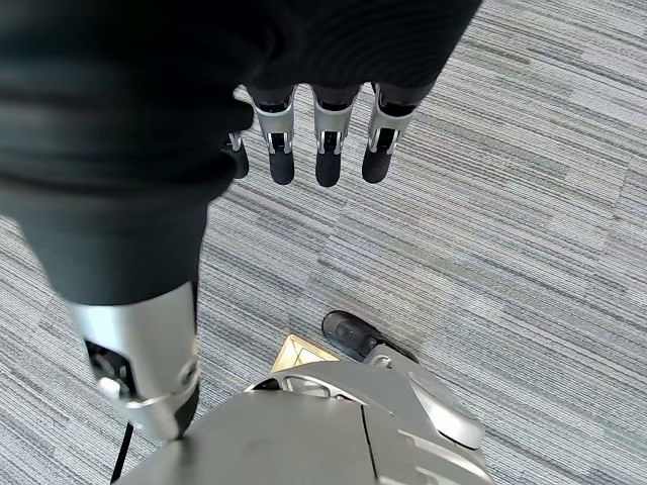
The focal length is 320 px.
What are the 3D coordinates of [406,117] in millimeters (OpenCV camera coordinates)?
(44, -62, 141)

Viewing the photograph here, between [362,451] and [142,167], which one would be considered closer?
[142,167]

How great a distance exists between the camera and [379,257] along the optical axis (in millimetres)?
594

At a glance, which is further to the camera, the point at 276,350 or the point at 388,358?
the point at 276,350

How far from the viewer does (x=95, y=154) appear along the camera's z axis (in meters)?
0.046

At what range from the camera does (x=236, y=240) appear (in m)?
0.637

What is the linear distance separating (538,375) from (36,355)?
3.140 ft

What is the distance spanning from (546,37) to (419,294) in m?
0.566

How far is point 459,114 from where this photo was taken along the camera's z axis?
2.027ft

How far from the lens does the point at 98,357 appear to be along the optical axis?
0.067m

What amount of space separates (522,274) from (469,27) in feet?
1.656

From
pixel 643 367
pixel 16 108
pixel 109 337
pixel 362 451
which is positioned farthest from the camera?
pixel 643 367

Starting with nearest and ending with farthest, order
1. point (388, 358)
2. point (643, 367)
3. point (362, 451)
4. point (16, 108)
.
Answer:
point (16, 108)
point (362, 451)
point (388, 358)
point (643, 367)

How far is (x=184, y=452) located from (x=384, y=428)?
0.303 feet

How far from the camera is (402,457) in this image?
0.125m

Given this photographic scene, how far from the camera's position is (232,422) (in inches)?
4.46

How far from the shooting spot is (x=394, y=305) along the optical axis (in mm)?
578

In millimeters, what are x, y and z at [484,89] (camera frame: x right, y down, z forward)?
(342, -326, 620)

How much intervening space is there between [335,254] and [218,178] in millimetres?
550

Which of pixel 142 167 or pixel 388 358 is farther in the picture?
pixel 388 358

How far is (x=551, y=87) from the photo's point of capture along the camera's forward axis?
1.982ft

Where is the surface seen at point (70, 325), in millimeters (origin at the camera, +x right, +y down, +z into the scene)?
(-489, 140, 662)

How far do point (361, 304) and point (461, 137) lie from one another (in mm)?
370
